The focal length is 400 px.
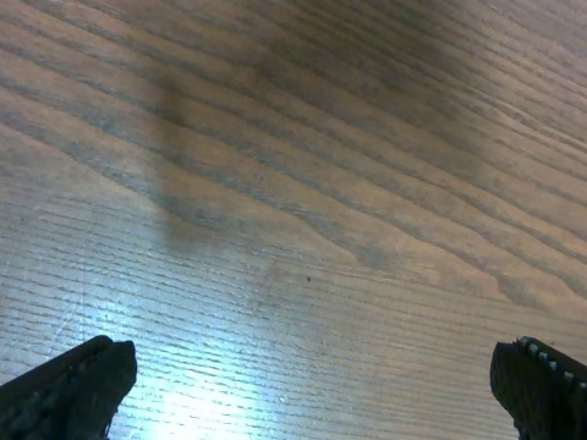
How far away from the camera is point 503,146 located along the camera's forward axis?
0.194 meters

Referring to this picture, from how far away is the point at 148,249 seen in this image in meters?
0.171

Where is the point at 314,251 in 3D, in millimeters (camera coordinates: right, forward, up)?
(10, 184, -14)

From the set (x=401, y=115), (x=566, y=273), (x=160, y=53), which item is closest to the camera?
(x=160, y=53)

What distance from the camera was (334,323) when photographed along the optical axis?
0.190 meters

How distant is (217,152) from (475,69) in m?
0.129

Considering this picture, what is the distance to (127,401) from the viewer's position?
178 millimetres

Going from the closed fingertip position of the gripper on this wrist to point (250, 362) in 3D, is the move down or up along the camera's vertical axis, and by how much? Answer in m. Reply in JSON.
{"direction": "down", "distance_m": 0.032}

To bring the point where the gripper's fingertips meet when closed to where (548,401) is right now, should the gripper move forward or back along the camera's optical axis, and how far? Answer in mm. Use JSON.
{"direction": "back", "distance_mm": 18}

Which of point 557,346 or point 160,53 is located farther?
point 557,346

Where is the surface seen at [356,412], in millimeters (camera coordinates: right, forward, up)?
(32, 199, -98)

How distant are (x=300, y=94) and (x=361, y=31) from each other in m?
0.040

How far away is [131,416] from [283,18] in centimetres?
18.6

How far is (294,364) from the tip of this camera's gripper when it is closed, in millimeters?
101

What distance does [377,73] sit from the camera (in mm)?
179

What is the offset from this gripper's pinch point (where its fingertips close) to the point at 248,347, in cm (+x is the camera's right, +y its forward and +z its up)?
(-2.5, 9.0, -2.5)

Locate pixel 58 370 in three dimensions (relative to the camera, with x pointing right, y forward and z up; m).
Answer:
(-0.044, 0.076, -0.028)

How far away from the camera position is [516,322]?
0.686ft

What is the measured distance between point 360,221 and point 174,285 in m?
0.088

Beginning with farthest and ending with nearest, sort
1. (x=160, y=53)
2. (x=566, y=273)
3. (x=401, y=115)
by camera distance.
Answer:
(x=566, y=273), (x=401, y=115), (x=160, y=53)

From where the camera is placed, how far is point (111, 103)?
162mm

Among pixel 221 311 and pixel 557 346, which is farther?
pixel 557 346

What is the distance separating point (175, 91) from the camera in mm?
165

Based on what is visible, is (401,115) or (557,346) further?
(557,346)

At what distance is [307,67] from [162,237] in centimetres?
9.6

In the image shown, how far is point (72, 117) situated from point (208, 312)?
0.317 ft

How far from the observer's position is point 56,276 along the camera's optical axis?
16.7 cm
